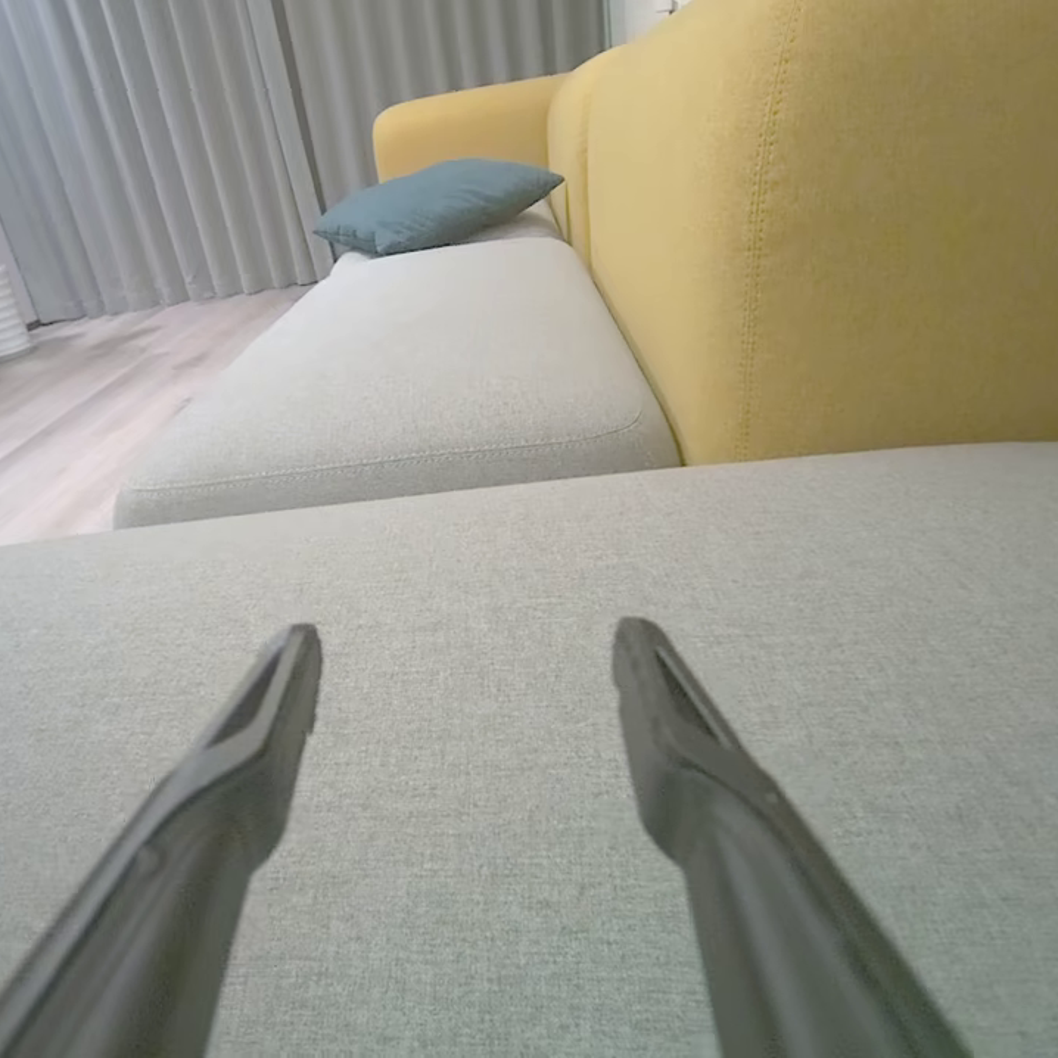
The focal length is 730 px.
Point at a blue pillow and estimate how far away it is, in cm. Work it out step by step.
Location: (459, 198)
Edges: (332, 242), (543, 169)
Size in pixels = sqrt((543 - 332)**2 + (242 - 169)**2) = 223 px
Actual size ~ 52.9 cm
Depth = focal length * actual size / size in pixels = 730 * 52.9 / 223 = 173.2 cm
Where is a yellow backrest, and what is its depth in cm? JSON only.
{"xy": [864, 205], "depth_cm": 47.8}
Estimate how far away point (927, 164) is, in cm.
46.0
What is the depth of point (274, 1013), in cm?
21.1
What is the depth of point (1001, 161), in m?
0.454
